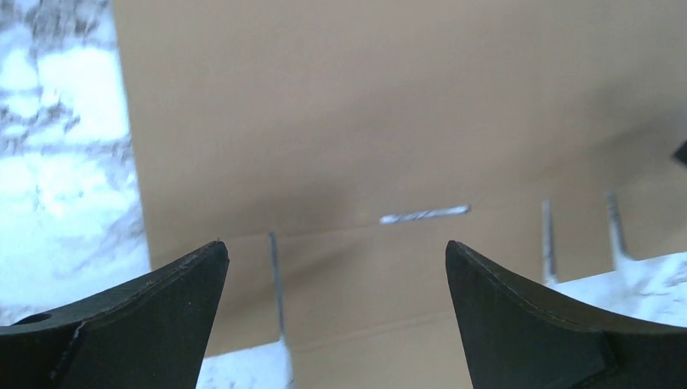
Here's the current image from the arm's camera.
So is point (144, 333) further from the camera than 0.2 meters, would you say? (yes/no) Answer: no
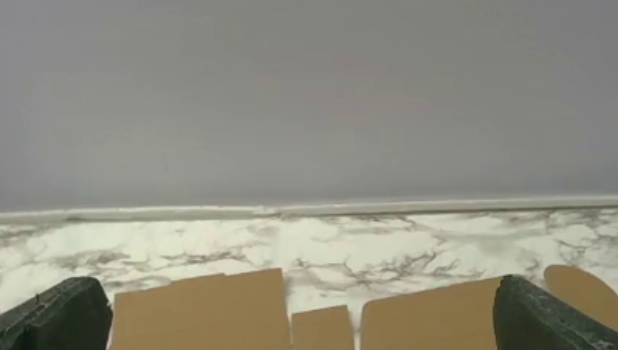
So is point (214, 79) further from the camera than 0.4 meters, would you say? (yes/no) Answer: yes
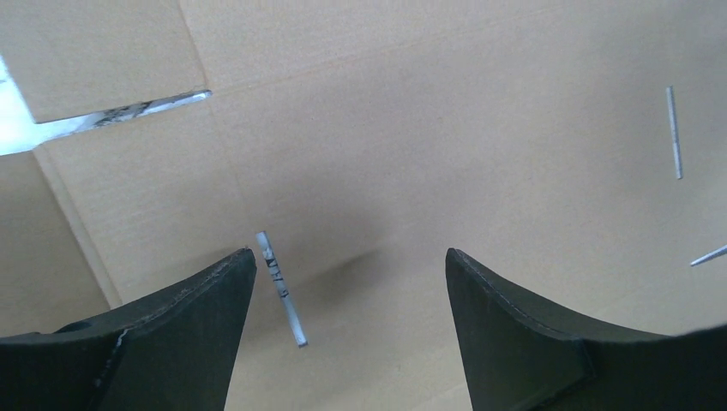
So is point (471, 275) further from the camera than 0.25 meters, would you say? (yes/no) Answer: no
